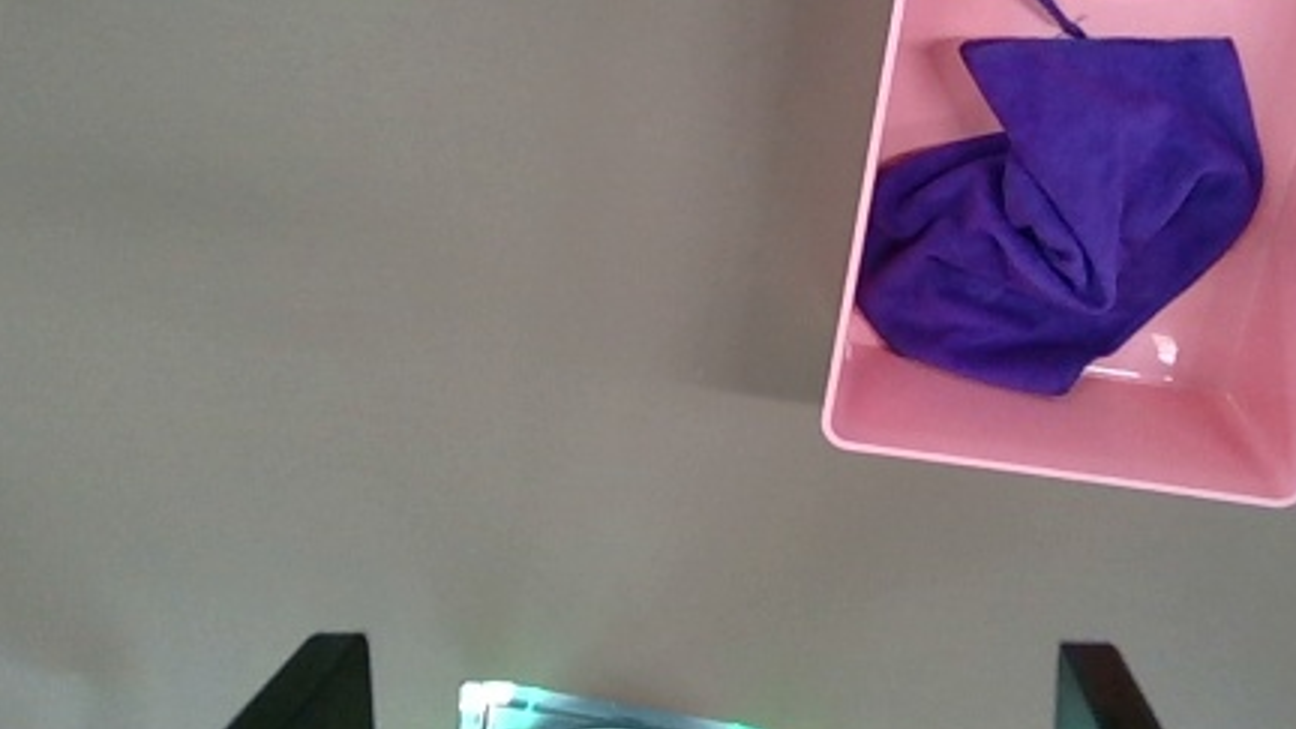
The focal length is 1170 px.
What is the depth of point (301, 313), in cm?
64.7
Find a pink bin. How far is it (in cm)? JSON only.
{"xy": [1066, 454], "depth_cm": 57.3}
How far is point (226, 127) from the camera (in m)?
0.61
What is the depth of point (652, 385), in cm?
66.0
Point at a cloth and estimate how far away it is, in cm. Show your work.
Pixel: (1066, 208)
Edges: (873, 202), (1245, 223)
Apparent size = √((1245 - 873)² + (223 - 202)²) = 373 px
Real size ≈ 19.0 cm
Depth = focal length · real size / apparent size = 1170 · 19.0 / 373 = 59.6 cm
